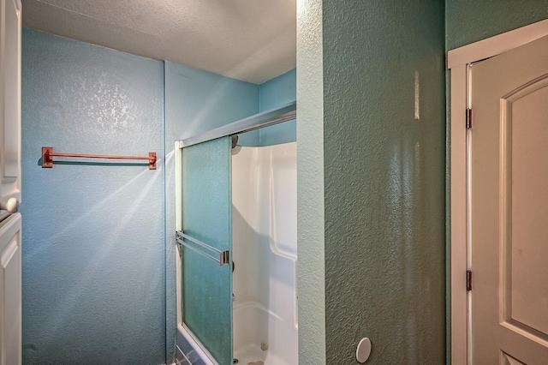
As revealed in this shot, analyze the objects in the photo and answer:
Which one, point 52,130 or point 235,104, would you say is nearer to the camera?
point 52,130

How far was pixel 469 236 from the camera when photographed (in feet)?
3.99

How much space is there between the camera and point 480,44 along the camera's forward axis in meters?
1.15

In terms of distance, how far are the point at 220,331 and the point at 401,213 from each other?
124 centimetres

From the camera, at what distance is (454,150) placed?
1.25m

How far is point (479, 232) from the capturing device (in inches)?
46.1

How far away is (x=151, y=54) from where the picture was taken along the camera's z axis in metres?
2.09

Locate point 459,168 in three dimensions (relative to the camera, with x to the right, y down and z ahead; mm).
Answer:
(800, -61, 1234)

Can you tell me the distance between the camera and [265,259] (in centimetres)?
248

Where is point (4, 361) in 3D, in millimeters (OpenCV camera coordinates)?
(-555, 368, 589)

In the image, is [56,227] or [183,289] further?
[183,289]

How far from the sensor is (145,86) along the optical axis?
2131mm

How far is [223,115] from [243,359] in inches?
79.5

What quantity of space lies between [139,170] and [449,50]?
2.02 metres

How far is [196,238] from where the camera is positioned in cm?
196

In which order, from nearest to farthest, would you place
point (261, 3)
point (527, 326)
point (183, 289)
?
point (527, 326), point (261, 3), point (183, 289)

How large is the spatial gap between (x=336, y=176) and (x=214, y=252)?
42.5 inches

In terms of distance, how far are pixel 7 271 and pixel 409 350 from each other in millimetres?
1325

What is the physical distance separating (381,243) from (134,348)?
200 cm

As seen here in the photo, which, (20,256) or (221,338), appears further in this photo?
(221,338)

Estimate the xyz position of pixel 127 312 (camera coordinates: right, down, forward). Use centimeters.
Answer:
(-105, 93, 205)

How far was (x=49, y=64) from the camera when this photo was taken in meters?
1.80

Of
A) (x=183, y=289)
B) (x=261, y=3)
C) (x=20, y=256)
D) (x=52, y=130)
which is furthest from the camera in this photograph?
(x=183, y=289)
